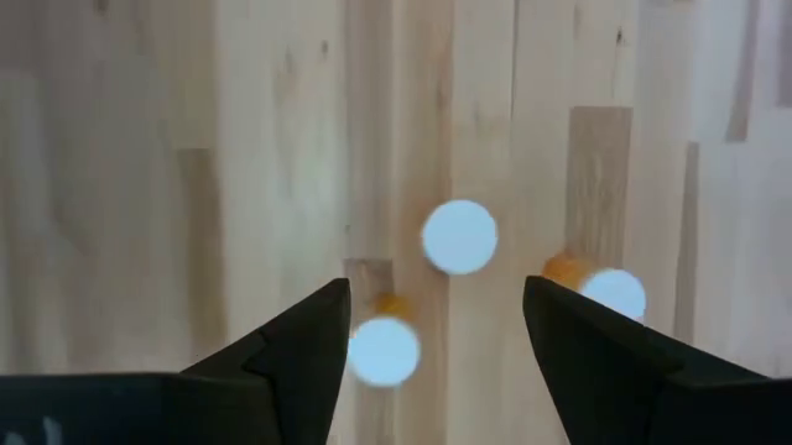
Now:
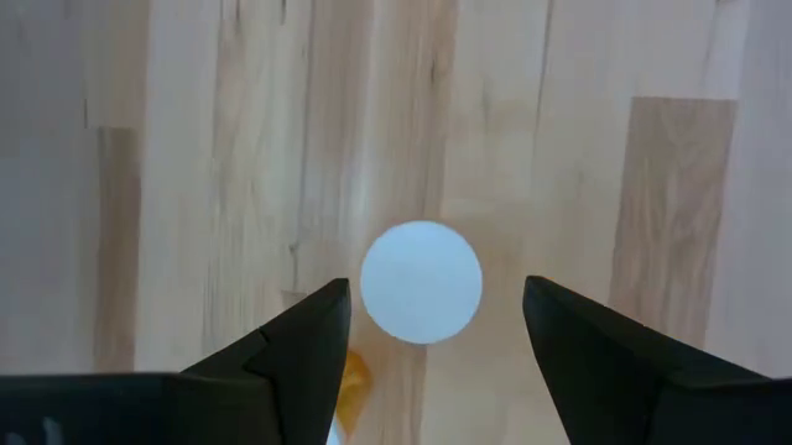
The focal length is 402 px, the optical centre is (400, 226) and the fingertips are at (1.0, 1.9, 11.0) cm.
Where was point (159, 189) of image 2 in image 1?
[236, 194]
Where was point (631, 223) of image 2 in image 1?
[574, 191]
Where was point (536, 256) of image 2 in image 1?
[517, 218]
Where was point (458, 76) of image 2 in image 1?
[456, 98]
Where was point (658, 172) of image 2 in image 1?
[589, 157]
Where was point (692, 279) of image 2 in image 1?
[613, 223]
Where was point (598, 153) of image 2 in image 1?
[551, 146]
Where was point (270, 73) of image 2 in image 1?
[318, 101]
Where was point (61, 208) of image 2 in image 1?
[152, 217]
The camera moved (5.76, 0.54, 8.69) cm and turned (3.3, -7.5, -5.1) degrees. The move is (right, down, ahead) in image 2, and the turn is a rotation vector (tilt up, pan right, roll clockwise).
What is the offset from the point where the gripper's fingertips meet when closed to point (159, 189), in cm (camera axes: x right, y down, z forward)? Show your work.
Match in image 1: (236, 194)
Lens distortion: small
Without the rotation = (236, 194) rotated by (-3.3, 7.5, 5.1) degrees = (297, 207)
Shift in x = 297 - 159 = 138 px
Pixels from centre = 297 - 400 = -103 px
Depth = (focal length * move right - pixels from centre * move ahead) / shift = (402 * 5.76 - (-103) * 8.69) / 138 = (2315.52 - (-895.07)) / 138 = 3210.59 / 138 = 23.3 cm
Right of the camera = (x - centre x) * depth / focal length = (159 - 400) * 23.3 / 402 = -14.0 cm
Down from the camera = (y - centre y) * depth / focal length = (189 - 226) * 23.3 / 402 = -2.1 cm
Offset = (right, down, depth) - fingertips = (-14.0, -2.1, 23.3) - (1.0, 1.9, 11.0) = (-15.0, -4.0, 12.3) cm
Between the fingers? no
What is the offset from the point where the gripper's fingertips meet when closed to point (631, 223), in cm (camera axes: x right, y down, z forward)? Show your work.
Match in image 1: (574, 191)
Lens distortion: small, but the shift is too small to rely on once the turn is undone
Estimated depth ~ 19.4 cm
Right of the camera ~ 11.3 cm
Down from the camera ~ -0.2 cm
Offset = (right, down, depth) - fingertips = (11.3, -0.2, 19.4) - (1.0, 1.9, 11.0) = (10.3, -2.1, 8.4) cm
Between the fingers? no
